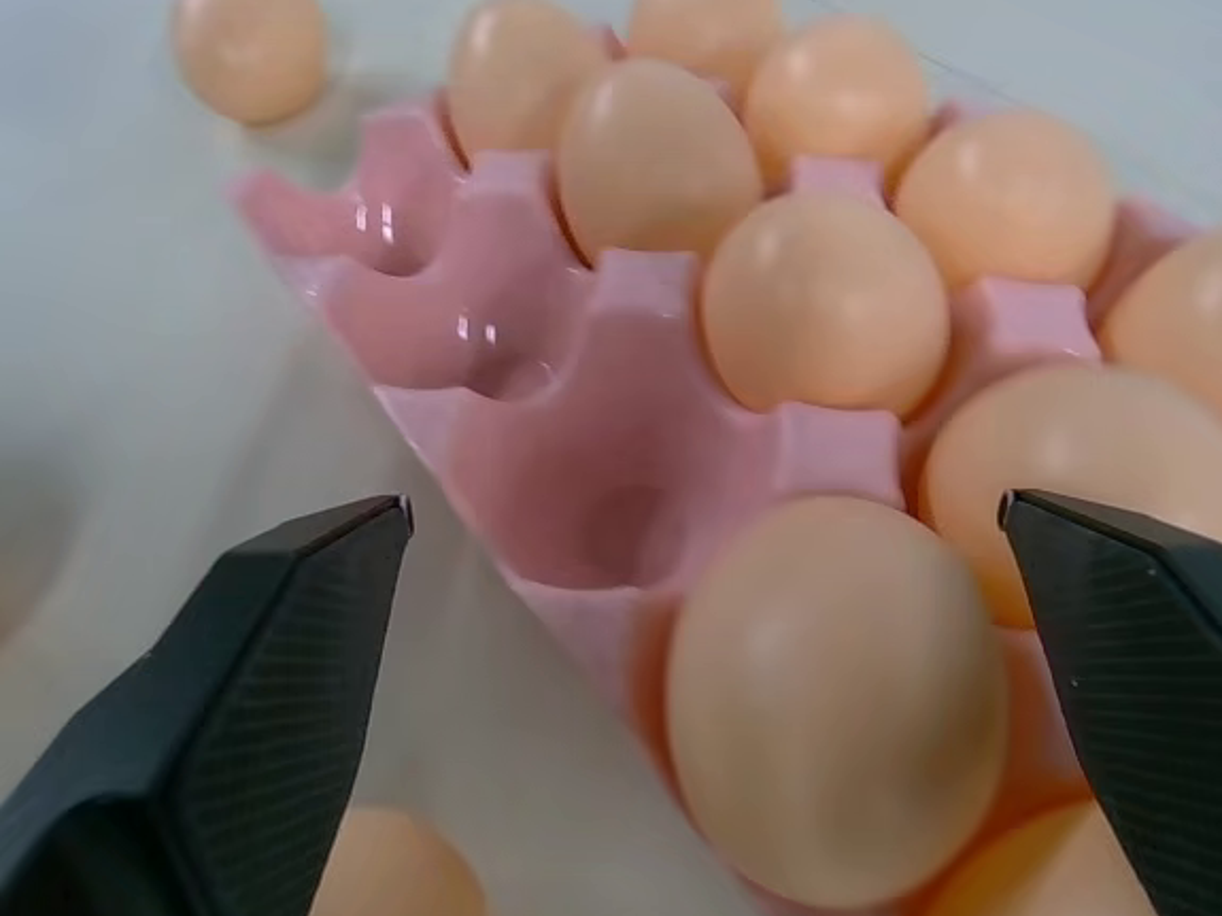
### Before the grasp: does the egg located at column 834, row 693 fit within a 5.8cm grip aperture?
Yes.

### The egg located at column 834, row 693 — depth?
8.9cm.

